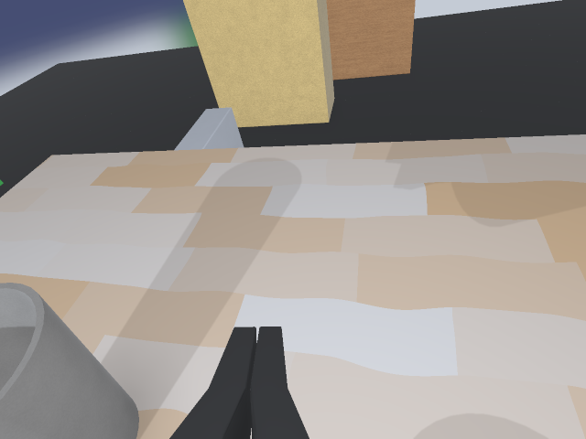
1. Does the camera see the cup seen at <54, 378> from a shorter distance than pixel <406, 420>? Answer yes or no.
yes
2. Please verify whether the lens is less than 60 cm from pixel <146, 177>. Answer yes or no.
yes
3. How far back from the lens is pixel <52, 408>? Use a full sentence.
The distance between the camera and pixel <52, 408> comes out to 13.1 cm.
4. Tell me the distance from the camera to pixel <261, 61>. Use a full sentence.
Seen from the camera, pixel <261, 61> lies at a depth of 211.5 cm.
